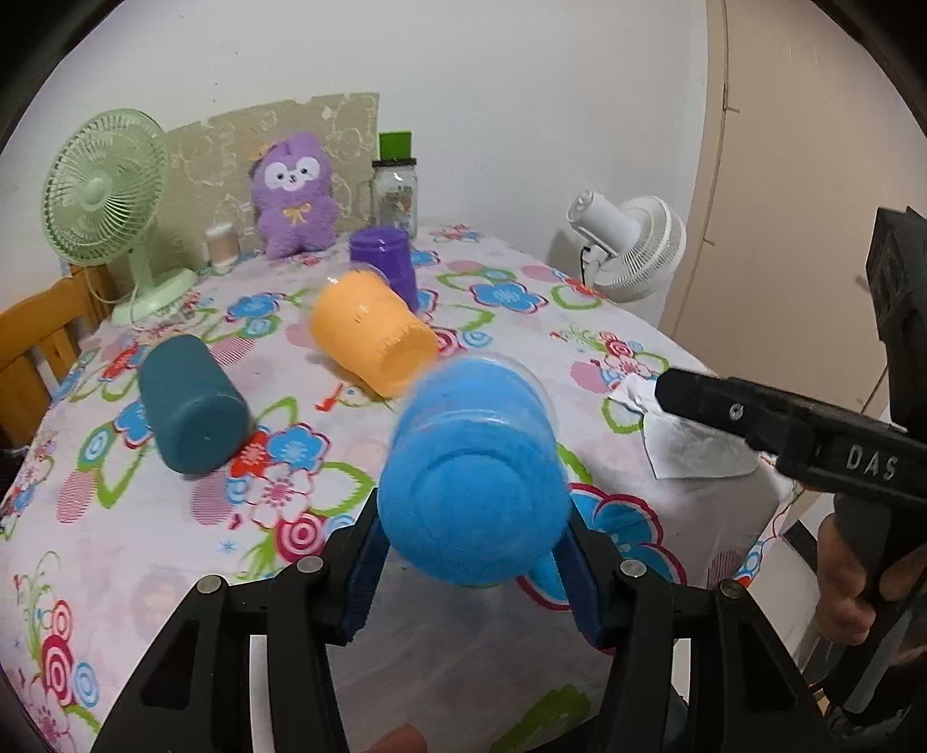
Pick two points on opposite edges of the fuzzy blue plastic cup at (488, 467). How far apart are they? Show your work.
Real size ≈ 4.7 cm
Endpoints: (377, 491), (557, 453)
Size in pixels = √((557 - 377)² + (491 - 453)²) = 184 px
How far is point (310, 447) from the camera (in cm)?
19.9
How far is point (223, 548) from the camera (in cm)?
14.1
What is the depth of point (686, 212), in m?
0.946
